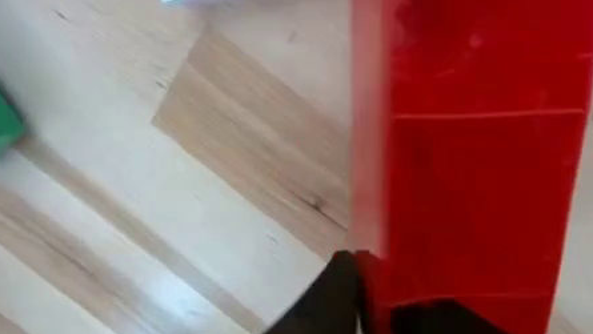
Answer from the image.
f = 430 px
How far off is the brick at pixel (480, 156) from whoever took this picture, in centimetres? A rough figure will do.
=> 7 cm
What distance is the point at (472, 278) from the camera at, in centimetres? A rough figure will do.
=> 7 cm
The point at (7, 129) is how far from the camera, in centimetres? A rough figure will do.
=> 15 cm
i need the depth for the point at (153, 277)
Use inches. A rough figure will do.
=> 6 in
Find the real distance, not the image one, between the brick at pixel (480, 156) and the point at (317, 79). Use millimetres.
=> 66 mm
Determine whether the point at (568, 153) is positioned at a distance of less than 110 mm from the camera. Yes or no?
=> yes
